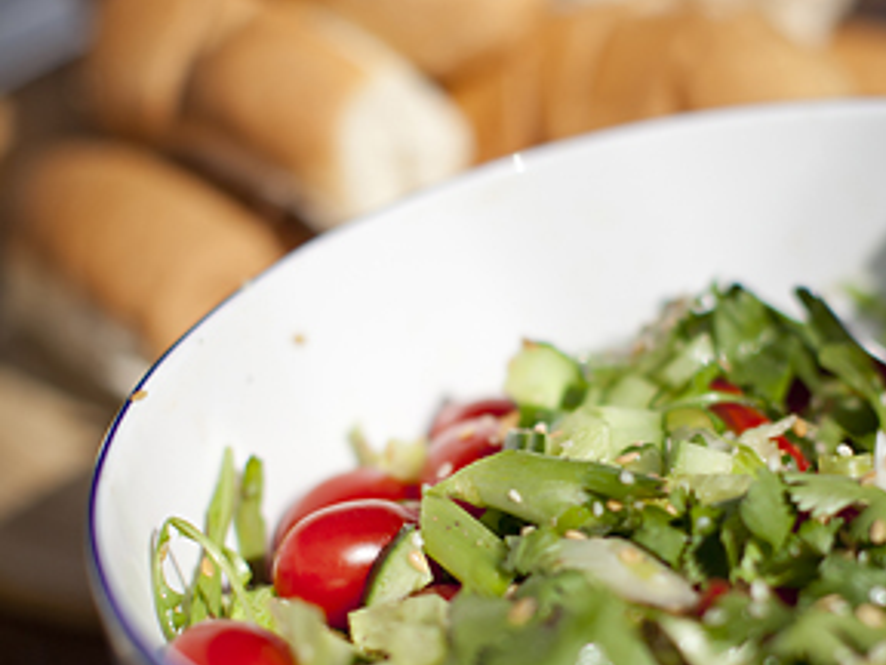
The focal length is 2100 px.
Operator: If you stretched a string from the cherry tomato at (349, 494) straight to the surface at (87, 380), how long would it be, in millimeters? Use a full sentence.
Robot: The real-world distance between the cherry tomato at (349, 494) and the surface at (87, 380) is approximately 251 mm.
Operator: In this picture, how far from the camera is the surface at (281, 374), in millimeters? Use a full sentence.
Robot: The range from the camera to the surface at (281, 374) is 406 mm.
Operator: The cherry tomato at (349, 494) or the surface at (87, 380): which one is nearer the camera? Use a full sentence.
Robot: Looking at the cherry tomato at (349, 494) and the surface at (87, 380), the camera sits closer to the cherry tomato at (349, 494).
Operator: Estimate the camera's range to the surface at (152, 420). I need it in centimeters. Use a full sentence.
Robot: The surface at (152, 420) appears at a camera distance of 37.9 cm.
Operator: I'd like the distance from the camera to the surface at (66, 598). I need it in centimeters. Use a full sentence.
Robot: The distance between the lens and the surface at (66, 598) is 48.8 cm.
